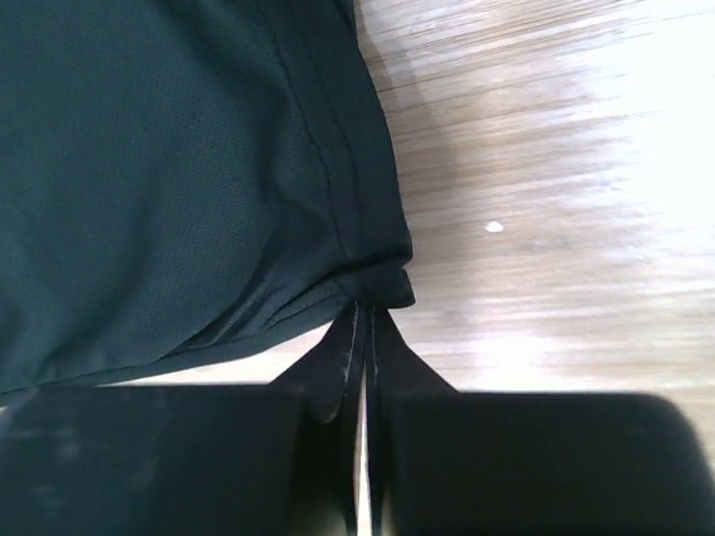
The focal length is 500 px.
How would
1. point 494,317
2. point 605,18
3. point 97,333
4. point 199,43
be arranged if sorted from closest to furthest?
point 605,18 < point 199,43 < point 494,317 < point 97,333

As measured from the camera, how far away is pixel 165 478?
3.2 cm

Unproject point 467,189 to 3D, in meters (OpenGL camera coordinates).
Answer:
(0.030, 0.021, -0.133)

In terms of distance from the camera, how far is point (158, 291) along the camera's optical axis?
0.168m

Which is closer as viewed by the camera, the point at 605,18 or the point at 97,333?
the point at 605,18

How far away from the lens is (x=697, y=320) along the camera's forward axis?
133 millimetres

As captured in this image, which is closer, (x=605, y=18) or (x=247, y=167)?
(x=605, y=18)

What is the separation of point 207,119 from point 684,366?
15.3 cm

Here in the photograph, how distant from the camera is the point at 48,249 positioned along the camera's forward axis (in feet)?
0.582

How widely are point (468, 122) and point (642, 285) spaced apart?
0.066 metres

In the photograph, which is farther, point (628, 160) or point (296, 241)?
point (296, 241)

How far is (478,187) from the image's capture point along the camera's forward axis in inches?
5.19

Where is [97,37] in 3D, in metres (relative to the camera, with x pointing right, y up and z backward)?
(-0.071, 0.063, -0.134)

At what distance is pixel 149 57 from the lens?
13.3 centimetres

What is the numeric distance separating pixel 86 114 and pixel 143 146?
0.065 feet

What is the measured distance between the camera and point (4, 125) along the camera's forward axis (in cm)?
15.8

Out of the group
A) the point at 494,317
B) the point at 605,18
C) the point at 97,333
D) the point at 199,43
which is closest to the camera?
the point at 605,18

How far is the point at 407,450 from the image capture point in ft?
0.110

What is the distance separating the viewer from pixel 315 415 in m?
0.042

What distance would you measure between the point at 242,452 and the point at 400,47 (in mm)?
112

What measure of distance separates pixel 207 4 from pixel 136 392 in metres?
0.117

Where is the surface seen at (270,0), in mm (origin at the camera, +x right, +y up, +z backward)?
(-21, 65, -119)

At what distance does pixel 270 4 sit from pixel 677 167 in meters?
0.107
